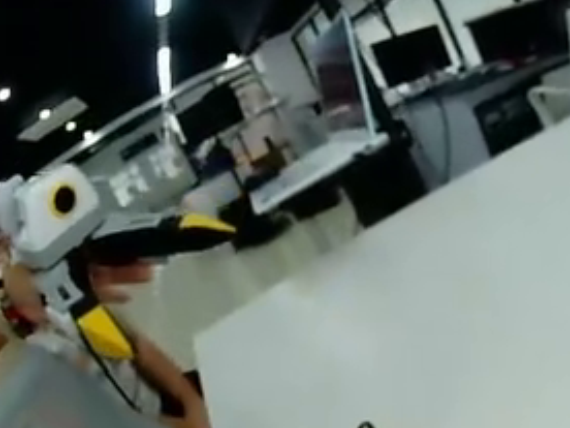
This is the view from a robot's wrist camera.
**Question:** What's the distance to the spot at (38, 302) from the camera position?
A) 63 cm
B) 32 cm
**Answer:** B

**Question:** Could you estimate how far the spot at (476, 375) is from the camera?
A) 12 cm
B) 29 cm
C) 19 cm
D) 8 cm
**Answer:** B

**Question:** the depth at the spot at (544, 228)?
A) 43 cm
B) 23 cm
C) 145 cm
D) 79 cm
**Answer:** A

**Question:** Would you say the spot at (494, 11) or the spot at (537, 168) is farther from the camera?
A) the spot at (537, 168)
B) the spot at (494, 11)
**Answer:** B

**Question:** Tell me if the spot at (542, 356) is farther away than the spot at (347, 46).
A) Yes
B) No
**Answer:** B

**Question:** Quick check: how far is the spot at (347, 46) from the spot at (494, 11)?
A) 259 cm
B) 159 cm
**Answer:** A

